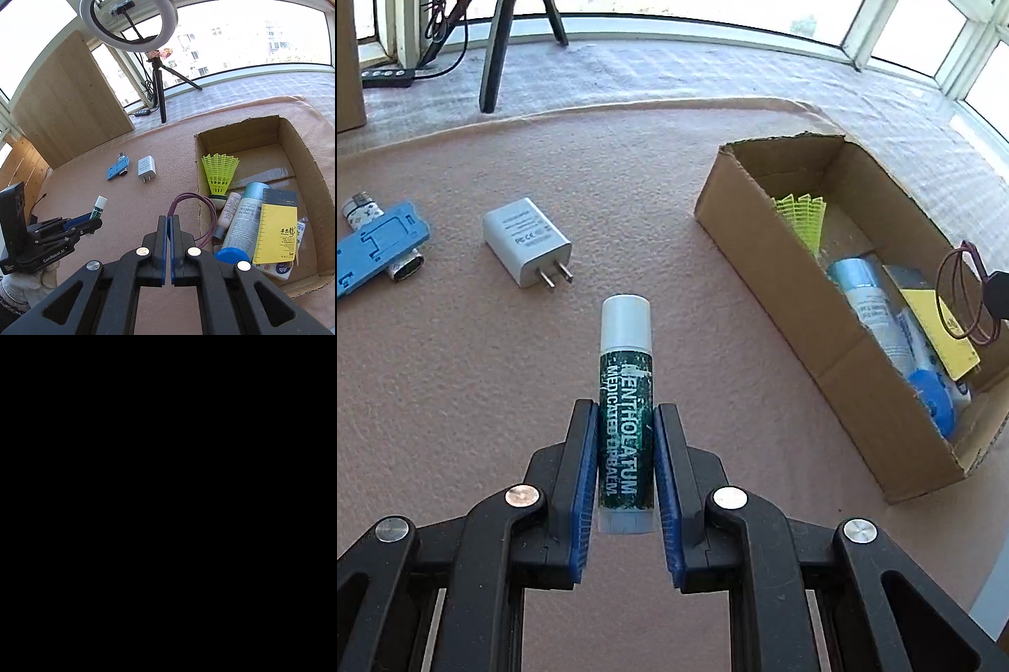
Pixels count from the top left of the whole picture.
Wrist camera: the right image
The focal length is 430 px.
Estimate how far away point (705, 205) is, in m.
0.298
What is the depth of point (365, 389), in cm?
19.0
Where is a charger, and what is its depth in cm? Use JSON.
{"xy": [528, 242], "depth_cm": 23.8}
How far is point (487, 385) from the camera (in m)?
0.209
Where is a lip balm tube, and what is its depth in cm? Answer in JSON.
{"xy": [623, 384], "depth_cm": 11.9}
